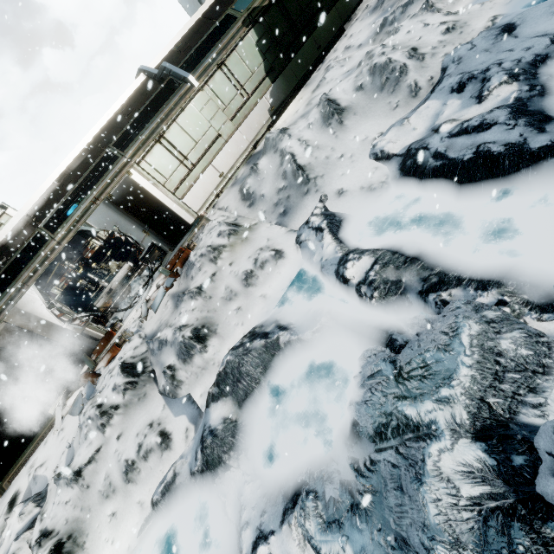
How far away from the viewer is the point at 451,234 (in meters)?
4.75

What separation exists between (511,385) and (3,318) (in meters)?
12.2

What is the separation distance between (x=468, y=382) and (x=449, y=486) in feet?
3.20

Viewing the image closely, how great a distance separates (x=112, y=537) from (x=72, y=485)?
1.54 m

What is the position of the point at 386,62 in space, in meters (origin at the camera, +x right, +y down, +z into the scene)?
(3.06, -5.99, 7.74)

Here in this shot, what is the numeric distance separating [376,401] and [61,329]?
982 centimetres

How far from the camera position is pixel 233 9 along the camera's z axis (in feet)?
35.5

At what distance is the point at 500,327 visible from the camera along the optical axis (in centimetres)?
308

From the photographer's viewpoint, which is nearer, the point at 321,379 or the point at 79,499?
the point at 321,379

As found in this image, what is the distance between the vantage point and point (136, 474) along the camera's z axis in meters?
5.82

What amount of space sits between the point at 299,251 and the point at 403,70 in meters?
5.73

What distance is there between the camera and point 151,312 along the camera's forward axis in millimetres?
9289

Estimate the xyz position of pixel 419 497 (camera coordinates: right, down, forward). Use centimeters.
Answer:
(135, 209, 263)

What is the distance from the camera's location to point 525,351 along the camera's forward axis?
2.87 meters

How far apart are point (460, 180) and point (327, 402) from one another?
443 cm

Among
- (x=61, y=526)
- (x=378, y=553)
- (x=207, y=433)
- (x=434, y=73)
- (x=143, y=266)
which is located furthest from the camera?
(x=143, y=266)

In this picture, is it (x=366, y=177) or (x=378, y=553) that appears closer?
(x=378, y=553)

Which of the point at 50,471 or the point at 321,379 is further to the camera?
the point at 50,471

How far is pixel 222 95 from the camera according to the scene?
10312mm

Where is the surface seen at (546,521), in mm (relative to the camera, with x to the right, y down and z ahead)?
(2148, 1948, 2207)

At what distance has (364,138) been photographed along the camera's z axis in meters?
7.43

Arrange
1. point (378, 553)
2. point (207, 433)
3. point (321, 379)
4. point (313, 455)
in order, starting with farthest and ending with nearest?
point (207, 433)
point (321, 379)
point (313, 455)
point (378, 553)

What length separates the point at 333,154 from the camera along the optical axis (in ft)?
25.4
